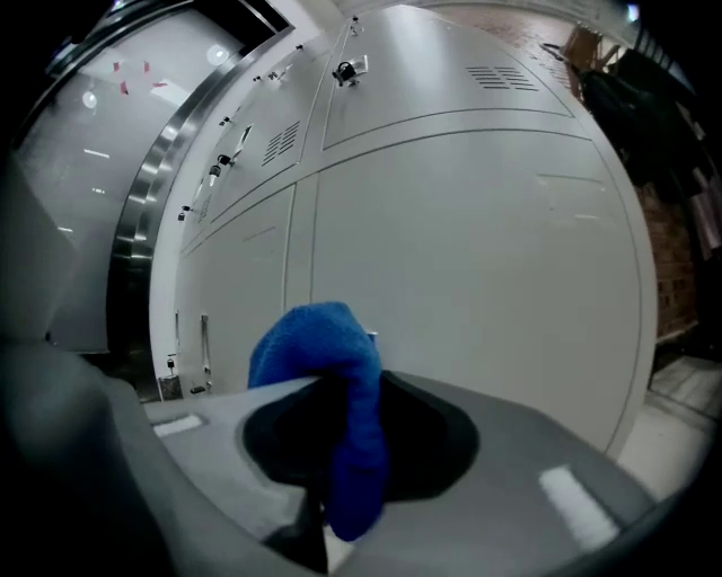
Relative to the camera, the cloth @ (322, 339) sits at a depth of 9 cm.
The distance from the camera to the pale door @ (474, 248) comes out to 9 cm.
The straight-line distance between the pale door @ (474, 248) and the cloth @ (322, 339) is 10 cm.
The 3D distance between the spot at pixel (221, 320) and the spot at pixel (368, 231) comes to 24 cm.
